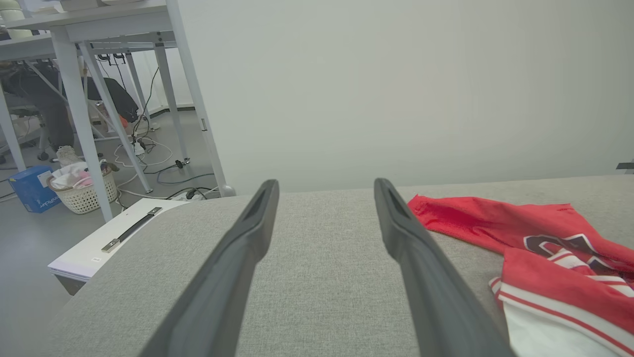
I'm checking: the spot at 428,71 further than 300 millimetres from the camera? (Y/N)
Y
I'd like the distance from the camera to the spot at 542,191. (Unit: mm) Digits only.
415
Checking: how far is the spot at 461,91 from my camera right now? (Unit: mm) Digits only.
562
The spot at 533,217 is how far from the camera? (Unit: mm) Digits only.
268
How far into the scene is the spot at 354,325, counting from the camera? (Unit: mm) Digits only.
231
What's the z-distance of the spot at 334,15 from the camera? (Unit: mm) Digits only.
508
